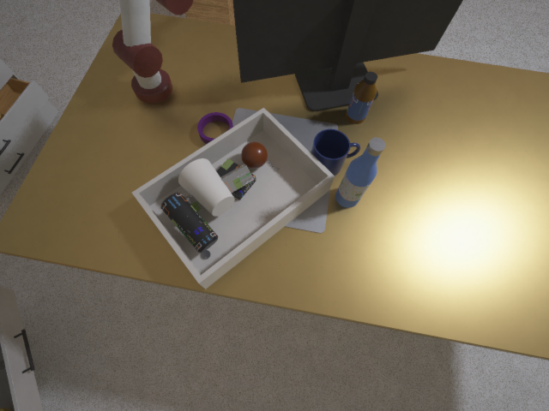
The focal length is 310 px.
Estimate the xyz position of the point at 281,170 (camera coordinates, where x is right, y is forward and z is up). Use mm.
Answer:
(19, 802, 90)

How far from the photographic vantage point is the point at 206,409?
124.2 cm

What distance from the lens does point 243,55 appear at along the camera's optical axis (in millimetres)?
750

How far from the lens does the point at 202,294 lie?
4.656 ft

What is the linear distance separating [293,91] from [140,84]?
1.420ft

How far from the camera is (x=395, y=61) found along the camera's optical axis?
976mm

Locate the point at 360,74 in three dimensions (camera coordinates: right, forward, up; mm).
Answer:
(261, 937, 399)

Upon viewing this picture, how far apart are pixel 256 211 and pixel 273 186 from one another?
81 millimetres

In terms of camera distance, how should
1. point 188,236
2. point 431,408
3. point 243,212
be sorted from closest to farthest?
1. point 188,236
2. point 243,212
3. point 431,408

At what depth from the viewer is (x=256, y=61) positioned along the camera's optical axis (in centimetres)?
77.6

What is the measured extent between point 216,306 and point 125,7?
1.149 meters

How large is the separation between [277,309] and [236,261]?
2.637 ft

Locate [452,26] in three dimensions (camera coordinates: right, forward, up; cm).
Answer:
(126.0, 219.0, 127.3)

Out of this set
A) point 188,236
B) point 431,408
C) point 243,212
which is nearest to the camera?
point 188,236

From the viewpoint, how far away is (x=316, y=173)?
2.485ft

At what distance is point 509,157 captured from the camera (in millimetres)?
843

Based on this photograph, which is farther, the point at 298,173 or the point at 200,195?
the point at 298,173

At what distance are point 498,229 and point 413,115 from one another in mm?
376

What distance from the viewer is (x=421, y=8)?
757 mm

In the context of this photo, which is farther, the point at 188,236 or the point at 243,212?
the point at 243,212

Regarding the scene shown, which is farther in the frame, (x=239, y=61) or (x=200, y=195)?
(x=239, y=61)

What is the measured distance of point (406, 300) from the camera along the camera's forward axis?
685 millimetres

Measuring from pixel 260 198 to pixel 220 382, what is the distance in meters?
0.929
